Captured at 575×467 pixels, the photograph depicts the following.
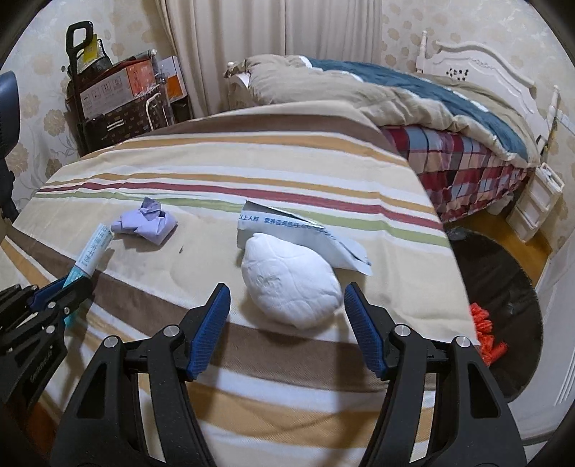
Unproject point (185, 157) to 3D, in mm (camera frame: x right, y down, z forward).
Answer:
(-133, -96, 255)

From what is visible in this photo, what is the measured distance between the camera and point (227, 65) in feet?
4.09

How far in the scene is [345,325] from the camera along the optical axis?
0.12 m

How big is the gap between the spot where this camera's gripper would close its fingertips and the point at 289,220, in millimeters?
44

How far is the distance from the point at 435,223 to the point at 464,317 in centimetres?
9.5

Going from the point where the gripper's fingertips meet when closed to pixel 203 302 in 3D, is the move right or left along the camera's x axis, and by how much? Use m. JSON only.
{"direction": "left", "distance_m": 0.055}

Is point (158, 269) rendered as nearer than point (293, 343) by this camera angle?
No

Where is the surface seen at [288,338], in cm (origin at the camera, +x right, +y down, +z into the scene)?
(0.0, 6.0, 11.5)

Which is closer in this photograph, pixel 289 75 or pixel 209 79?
pixel 289 75

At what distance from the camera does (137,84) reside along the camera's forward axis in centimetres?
72.6

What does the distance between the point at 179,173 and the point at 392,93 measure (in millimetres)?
418

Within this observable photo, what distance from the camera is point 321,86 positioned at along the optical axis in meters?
0.37

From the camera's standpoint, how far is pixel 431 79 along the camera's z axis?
51.87 inches

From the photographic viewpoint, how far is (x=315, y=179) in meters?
0.21

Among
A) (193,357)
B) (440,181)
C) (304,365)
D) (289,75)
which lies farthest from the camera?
(440,181)

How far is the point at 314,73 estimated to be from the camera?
46.6 cm

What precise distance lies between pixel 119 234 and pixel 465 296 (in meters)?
0.31

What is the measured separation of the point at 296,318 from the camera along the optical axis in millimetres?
106

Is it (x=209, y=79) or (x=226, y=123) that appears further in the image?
(x=209, y=79)

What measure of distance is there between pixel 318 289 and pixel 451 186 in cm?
69.3

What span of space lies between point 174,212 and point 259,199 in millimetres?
82

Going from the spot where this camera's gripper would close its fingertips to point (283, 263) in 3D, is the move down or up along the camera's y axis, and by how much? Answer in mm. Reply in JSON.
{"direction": "up", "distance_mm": 21}

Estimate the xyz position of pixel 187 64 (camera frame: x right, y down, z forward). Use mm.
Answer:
(-789, -1317, 1230)

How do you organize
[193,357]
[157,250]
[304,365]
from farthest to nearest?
1. [157,250]
2. [304,365]
3. [193,357]

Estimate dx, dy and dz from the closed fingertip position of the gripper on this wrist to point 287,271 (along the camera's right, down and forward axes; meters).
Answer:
(-0.001, -0.017, -0.021)

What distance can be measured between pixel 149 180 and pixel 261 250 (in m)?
0.21

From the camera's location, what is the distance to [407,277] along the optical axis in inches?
5.40
